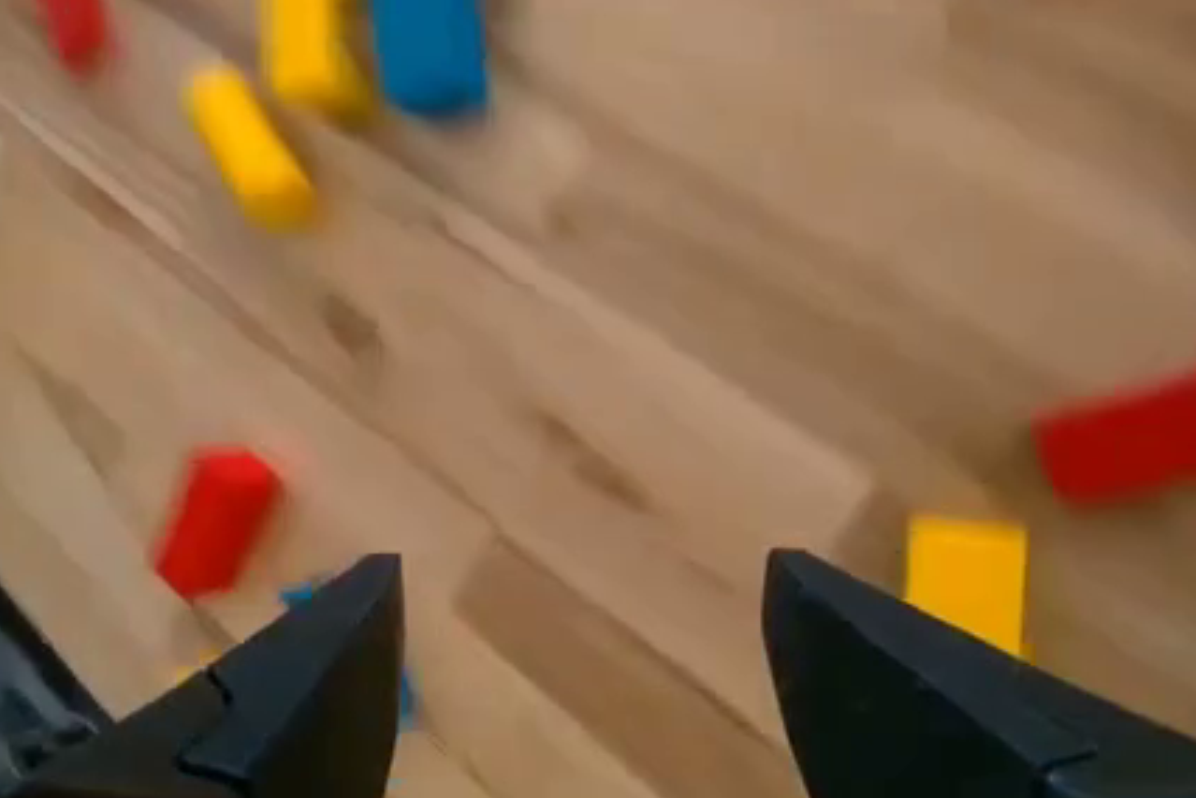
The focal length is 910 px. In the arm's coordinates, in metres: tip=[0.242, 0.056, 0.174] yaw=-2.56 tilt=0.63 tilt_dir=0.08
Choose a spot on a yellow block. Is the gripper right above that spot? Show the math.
Yellow block: at (967, 577)
Where the gripper would land: (890, 454)
Error right in the picture ≈ 0.024 m
Error up in the picture ≈ -0.031 m
Picture right, in the arm's axes = (cos(yaw), sin(yaw)) = (cos(-2.56), sin(-2.56)) = (-0.836, -0.549)
Picture up, in the arm's axes = (-sin(yaw), cos(yaw)) = (0.549, -0.836)
Move = error right × picture right + error up × picture up = 0.024 × (-0.836, -0.549) + (-0.031) × (0.549, -0.836) = (-0.037, 0.013) m
Target = tip + move = (0.242, 0.056) + (-0.037, 0.013) = (0.205, 0.069) m
Distance to move = √((-0.037)² + 0.013²) = 0.039 m
Lined up (within 0.02 m)? 0.039 ≥ 0.02, so no
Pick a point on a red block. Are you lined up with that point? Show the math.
Red block: at (217, 521)
Where the gripper would land: (890, 454)
Error right in the picture ≈ -0.256 m
Error up in the picture ≈ -0.038 m
Picture right, in the arm's axes = (cos(yaw), sin(yaw)) = (cos(-2.56), sin(-2.56)) = (-0.836, -0.549)
Picture up, in the arm's axes = (-sin(yaw), cos(yaw)) = (0.549, -0.836)
Move = error right × picture right + error up × picture up = -0.256 × (-0.836, -0.549) + (-0.038) × (0.549, -0.836) = (0.193, 0.172) m
Target = tip + move = (0.242, 0.056) + (0.193, 0.172) = (0.435, 0.228) m
Distance to move = √(0.193² + 0.172²) = 0.259 m
Lined up (within 0.02 m)? 0.259 ≥ 0.02, so no
